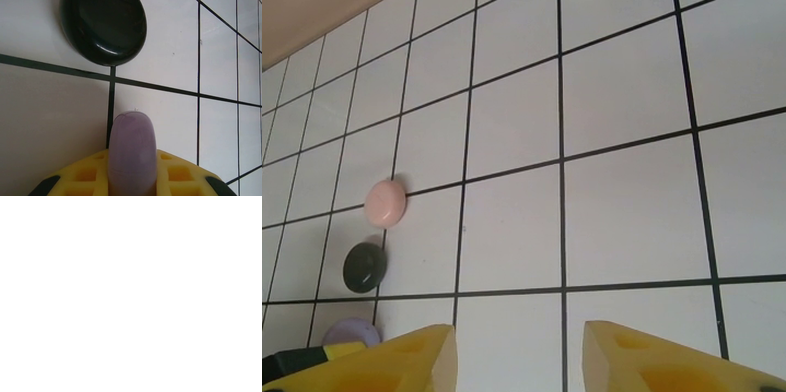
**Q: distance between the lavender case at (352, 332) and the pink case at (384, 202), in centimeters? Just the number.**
12.7

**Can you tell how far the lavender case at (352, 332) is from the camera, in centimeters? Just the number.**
40.7

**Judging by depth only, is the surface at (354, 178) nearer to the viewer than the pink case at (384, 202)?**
no

